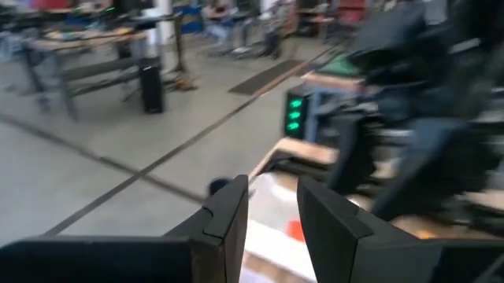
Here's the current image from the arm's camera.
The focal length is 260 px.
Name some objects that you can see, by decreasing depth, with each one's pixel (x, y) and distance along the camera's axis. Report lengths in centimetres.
- dark floor mat: [264, 81]; 428.3 cm
- black computer tower: [152, 92]; 306.1 cm
- wooden workbench: [53, 42]; 264.9 cm
- black computer tower: [296, 101]; 240.1 cm
- wooden workbench: [314, 79]; 153.9 cm
- wooden workbench: [421, 227]; 51.1 cm

